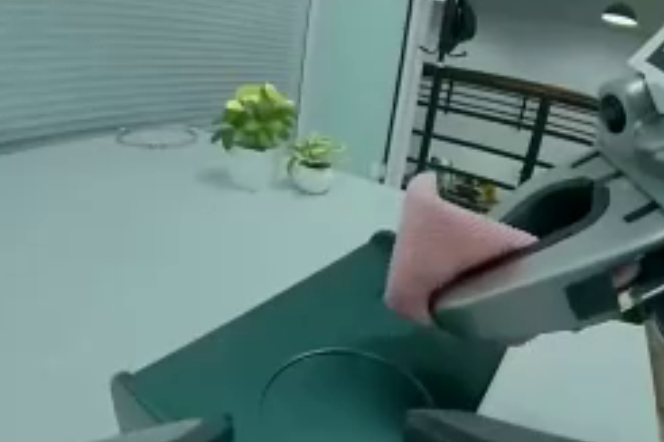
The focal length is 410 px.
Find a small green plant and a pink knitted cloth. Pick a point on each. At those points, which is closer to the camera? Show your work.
Small green plant: pixel (258, 117), depth ≈ 57.1 cm
Pink knitted cloth: pixel (437, 245), depth ≈ 16.4 cm
Comparison: 16.4 < 57.1
Answer: pink knitted cloth
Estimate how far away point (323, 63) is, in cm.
156.7
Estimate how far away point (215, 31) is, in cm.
100.1
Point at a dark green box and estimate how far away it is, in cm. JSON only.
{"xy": [318, 375], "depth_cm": 19.7}
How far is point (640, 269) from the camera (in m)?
0.132
